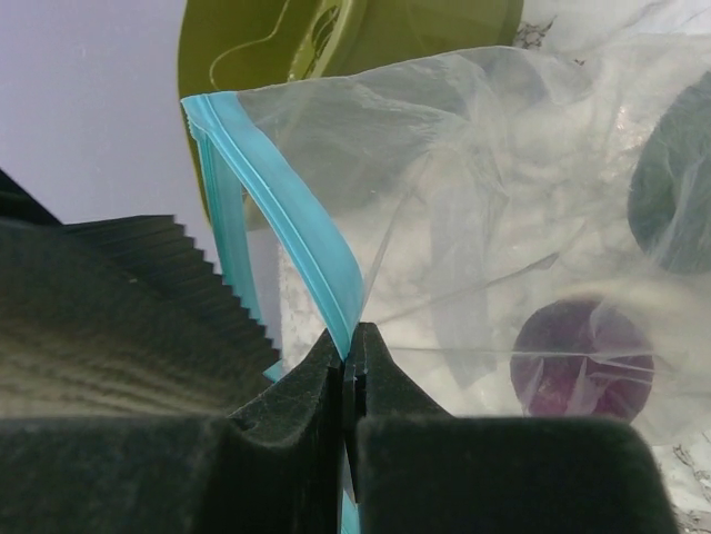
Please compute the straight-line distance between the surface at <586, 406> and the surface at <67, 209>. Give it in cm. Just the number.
68.2
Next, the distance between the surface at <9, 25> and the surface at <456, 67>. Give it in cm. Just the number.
60.4
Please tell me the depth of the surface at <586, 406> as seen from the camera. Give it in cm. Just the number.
27.3
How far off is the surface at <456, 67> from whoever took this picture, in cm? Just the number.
33.1
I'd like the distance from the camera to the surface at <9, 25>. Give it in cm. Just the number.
61.9
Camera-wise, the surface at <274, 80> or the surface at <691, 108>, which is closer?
surface at <691, 108>
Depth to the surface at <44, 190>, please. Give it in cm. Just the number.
65.7
